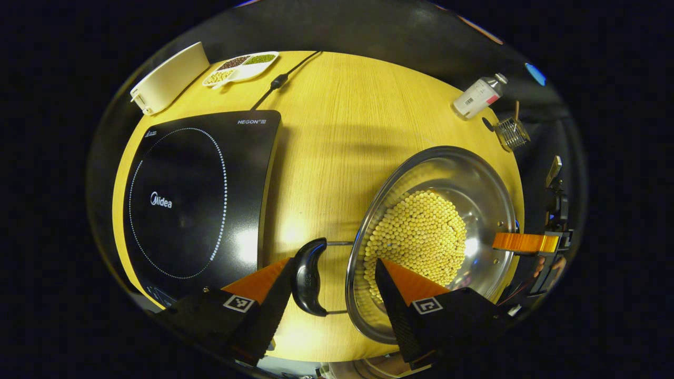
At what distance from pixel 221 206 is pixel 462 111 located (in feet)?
1.482

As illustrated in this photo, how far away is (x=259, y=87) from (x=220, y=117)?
127 mm

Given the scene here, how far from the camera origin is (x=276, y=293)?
0.293 ft

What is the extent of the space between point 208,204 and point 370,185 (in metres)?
0.180

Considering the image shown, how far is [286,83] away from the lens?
0.722ft

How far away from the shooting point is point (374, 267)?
0.176 m

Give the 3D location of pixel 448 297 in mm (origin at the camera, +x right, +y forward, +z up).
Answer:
(65, 63, -68)

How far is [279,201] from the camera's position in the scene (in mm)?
183

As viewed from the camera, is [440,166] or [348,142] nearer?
[440,166]

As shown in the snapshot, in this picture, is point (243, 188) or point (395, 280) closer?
point (395, 280)

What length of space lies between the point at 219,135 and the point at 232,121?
0.023 m

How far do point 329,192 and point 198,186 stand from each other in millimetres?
146

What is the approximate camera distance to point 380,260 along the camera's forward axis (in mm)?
138

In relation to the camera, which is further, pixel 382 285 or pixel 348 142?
pixel 348 142

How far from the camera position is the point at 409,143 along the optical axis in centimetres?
22.0

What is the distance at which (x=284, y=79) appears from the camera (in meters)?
0.196

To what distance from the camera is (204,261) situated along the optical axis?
113mm

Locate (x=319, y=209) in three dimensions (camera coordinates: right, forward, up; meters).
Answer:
(-0.019, 0.187, -0.020)

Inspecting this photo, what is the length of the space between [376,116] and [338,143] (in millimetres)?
85

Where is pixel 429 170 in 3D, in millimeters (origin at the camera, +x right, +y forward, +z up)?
(105, 166, 30)

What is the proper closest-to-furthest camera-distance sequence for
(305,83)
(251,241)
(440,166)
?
1. (251,241)
2. (440,166)
3. (305,83)

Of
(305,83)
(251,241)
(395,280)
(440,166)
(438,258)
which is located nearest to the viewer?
(395,280)

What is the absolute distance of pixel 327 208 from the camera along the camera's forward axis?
18.8 centimetres
